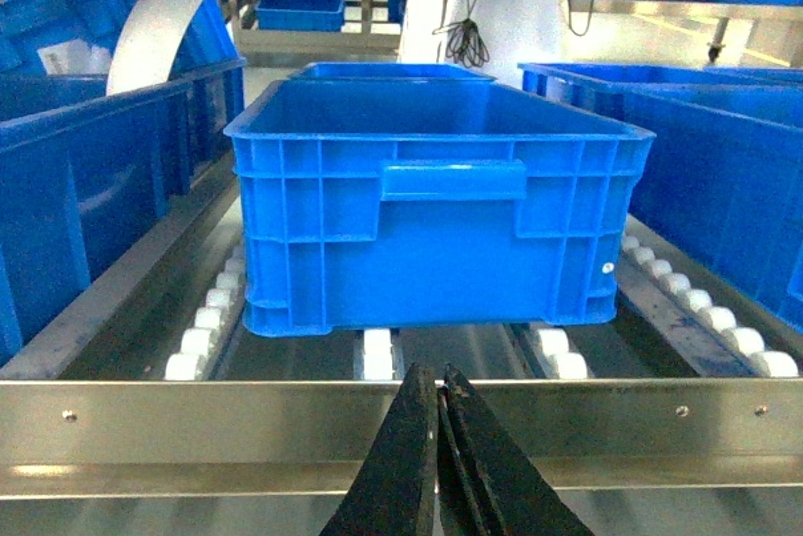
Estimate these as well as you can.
What is the Euclidean distance from the gripper fingertips to the big blue container at (65, 172)? Use m.
0.440 m.

Distance, please: fingertips to the large blue container at (408, 202). Use m.
0.297 m.

